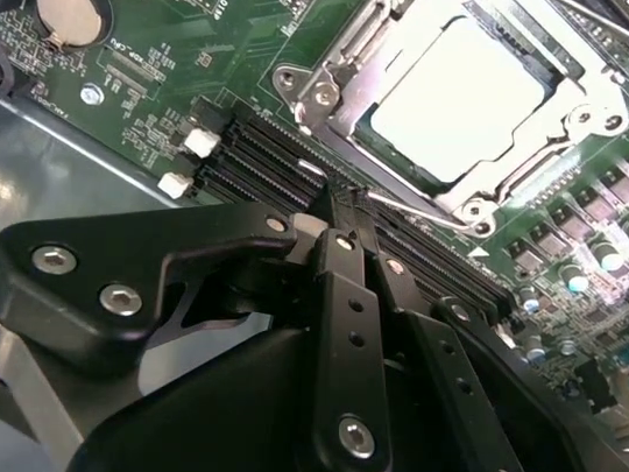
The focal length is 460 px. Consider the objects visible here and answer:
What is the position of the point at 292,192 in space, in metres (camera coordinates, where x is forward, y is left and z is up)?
(0.177, 0.008, 0.016)

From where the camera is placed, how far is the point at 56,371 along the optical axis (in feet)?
0.218

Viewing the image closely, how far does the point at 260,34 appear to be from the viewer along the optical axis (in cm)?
14.5

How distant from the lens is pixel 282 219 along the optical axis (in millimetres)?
115

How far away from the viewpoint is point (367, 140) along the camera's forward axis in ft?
0.523

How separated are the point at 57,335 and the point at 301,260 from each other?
2.30 inches

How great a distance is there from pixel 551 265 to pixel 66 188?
0.190 metres

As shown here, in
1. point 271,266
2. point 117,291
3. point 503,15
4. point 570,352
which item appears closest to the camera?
point 117,291

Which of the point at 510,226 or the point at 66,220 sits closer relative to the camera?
the point at 66,220

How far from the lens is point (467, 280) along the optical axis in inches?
7.66

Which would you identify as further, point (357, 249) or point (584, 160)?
point (584, 160)

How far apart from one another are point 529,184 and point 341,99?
77mm

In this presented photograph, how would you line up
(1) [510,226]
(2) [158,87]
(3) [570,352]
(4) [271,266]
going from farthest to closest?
(3) [570,352], (1) [510,226], (2) [158,87], (4) [271,266]

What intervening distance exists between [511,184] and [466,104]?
0.121 feet

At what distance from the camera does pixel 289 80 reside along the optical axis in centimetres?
15.4

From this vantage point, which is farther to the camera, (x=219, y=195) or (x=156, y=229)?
(x=219, y=195)

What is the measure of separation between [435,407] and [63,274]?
0.210ft

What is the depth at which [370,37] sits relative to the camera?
5.43 inches

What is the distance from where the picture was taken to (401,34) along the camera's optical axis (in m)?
0.136

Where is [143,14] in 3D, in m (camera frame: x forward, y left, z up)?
(0.144, 0.054, 0.070)

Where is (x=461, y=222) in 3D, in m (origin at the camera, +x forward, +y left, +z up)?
(0.176, -0.056, 0.005)

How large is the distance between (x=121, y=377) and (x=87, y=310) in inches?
0.50

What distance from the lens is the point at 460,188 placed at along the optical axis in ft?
0.540
